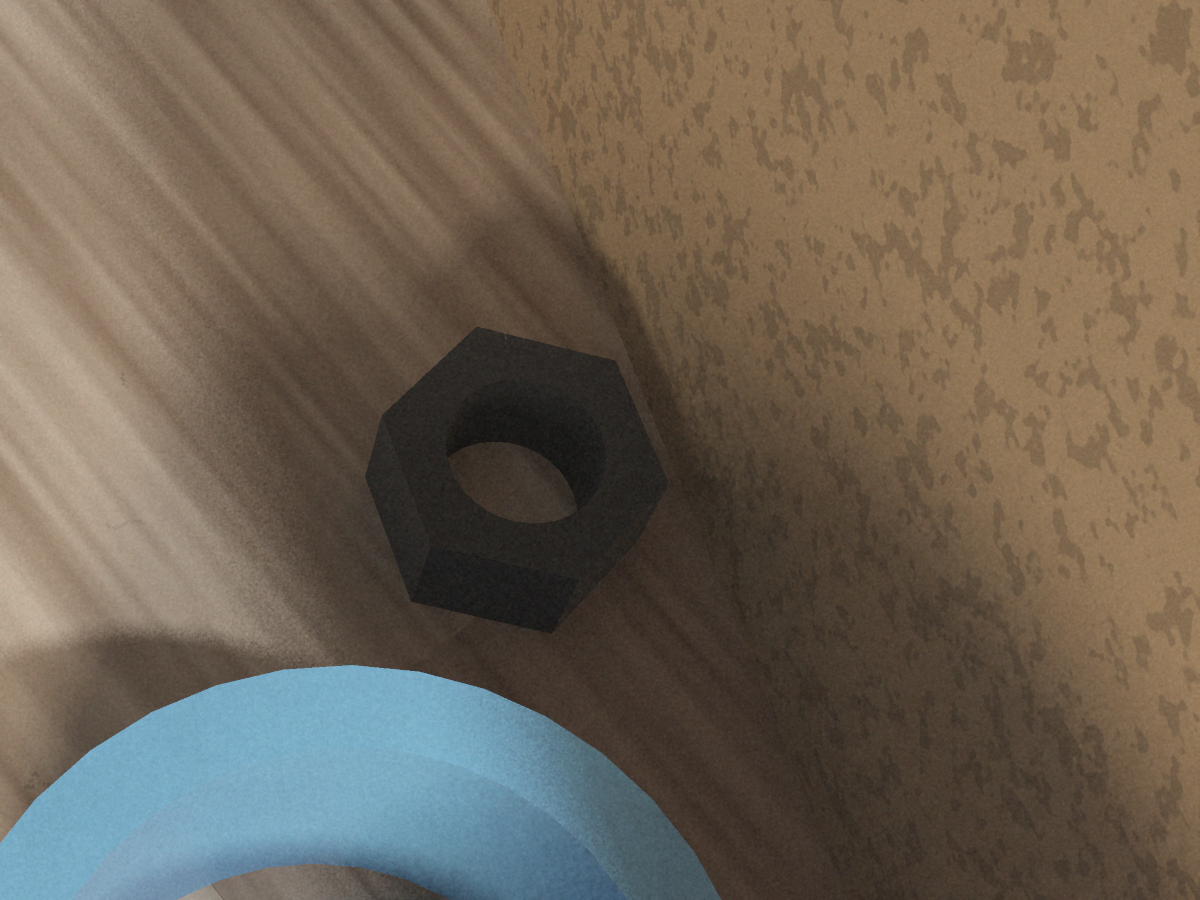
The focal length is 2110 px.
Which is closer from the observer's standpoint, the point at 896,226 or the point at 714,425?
the point at 896,226

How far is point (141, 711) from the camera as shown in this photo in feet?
1.003

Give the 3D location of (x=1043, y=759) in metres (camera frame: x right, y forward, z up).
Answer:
(0.054, 0.255, -0.037)

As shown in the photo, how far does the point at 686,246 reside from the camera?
1.056 ft

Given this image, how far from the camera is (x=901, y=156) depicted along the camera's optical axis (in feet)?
0.843

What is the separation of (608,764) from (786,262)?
7.5 cm

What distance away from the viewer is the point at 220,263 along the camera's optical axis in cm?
34.4

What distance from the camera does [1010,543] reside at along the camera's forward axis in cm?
25.2

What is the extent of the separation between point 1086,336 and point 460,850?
0.370 feet

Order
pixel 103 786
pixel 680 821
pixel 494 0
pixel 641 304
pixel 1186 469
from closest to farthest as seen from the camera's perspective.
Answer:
pixel 1186 469, pixel 103 786, pixel 680 821, pixel 641 304, pixel 494 0

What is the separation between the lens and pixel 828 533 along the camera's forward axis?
0.297 metres

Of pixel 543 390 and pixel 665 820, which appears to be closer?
pixel 665 820

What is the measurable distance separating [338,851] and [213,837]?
0.025 meters

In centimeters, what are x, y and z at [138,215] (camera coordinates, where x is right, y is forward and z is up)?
(-7.5, 34.5, 3.8)

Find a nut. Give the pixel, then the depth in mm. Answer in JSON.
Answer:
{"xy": [540, 418], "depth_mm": 332}

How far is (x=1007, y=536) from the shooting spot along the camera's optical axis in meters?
0.252

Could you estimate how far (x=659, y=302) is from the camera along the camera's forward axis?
0.336m

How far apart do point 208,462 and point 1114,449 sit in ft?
0.501
